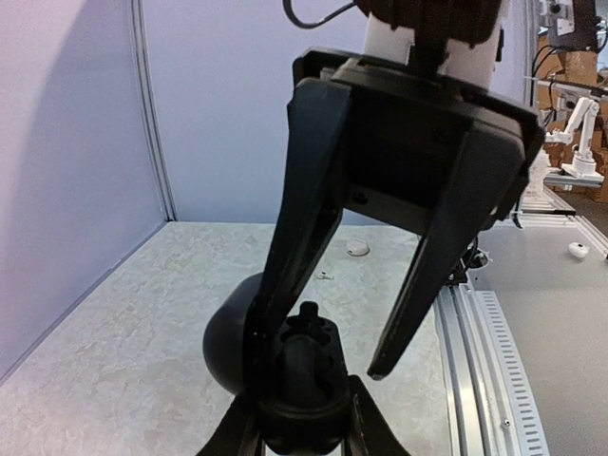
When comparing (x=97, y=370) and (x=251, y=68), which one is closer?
(x=97, y=370)

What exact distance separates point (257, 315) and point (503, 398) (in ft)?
1.38

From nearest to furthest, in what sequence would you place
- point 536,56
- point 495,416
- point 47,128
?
point 495,416 < point 47,128 < point 536,56

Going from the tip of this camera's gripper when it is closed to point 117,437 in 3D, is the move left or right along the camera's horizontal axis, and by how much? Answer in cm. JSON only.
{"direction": "left", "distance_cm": 24.2}

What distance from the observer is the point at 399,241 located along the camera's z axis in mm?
721

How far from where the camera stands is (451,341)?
17.17 inches

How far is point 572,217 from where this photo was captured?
74.5 cm

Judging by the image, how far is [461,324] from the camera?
0.47 meters

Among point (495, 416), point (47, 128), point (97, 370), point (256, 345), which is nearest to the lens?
point (256, 345)

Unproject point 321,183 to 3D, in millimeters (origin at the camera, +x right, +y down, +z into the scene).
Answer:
(6, -11, 92)

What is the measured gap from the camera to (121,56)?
2.308ft

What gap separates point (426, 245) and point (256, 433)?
64 mm

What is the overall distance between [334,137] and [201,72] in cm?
83.0

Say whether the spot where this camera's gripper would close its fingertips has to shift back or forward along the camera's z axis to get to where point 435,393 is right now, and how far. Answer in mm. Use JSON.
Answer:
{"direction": "forward", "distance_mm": 267}

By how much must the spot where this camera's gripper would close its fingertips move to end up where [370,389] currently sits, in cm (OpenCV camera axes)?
(9.1, 16.6, 28.8)

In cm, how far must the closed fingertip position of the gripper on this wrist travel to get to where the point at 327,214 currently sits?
6.8

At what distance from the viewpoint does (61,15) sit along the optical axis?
477 millimetres

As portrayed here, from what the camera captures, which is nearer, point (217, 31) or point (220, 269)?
point (220, 269)

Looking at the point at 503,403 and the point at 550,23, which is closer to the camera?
the point at 503,403

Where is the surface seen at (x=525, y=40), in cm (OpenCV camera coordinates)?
(54.1, -44.1, 56.2)

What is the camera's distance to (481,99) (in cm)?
9.8

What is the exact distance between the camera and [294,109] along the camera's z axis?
9.6 cm

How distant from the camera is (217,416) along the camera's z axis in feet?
1.17

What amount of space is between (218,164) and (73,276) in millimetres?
493

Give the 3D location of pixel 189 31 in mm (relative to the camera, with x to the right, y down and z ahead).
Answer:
(-300, -515, 730)

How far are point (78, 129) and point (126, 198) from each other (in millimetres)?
245

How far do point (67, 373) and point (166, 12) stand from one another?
2.919ft
